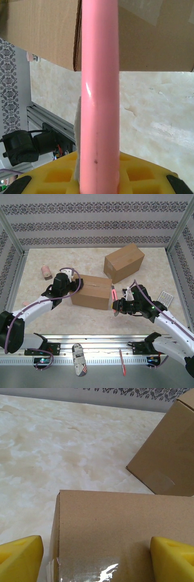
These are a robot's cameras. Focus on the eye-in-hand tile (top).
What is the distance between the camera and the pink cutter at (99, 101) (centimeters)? 5.4 centimeters
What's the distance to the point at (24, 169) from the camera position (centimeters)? 66.2 centimeters
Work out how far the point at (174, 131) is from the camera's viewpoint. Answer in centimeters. 21.5 centimeters
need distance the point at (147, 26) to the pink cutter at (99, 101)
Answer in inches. 3.6 inches
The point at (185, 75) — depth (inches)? 7.8 inches
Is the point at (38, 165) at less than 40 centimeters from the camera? nope
